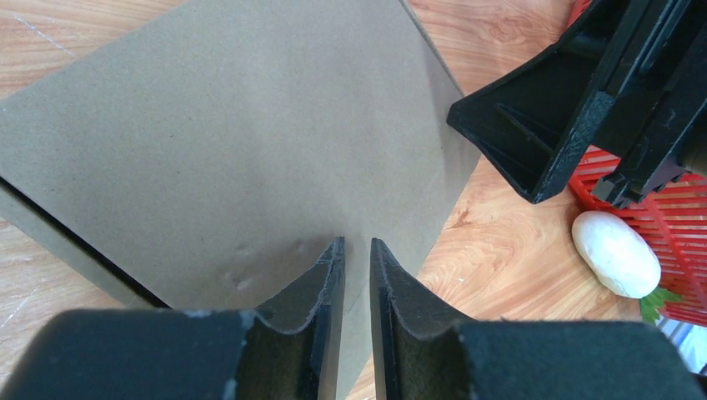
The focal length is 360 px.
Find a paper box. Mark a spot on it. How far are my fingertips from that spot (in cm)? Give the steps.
Where the fingertips would meet: pixel (356, 245), depth ≈ 14.9 cm
Paper box: pixel (225, 142), depth ≈ 14.6 cm
Forward = object depth - fingertip depth = 14.6 - 14.9 = -0.3 cm
Right of the fingertips ≈ -5.3 cm
Down from the fingertips ≈ -4.2 cm
Straight-line distance = √(forward² + right² + down²) = √((-0.3)² + (-5.3)² + (-4.2)²) = 6.8 cm
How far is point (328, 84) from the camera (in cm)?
17.7
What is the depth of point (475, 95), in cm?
18.3
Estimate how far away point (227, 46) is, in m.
0.149
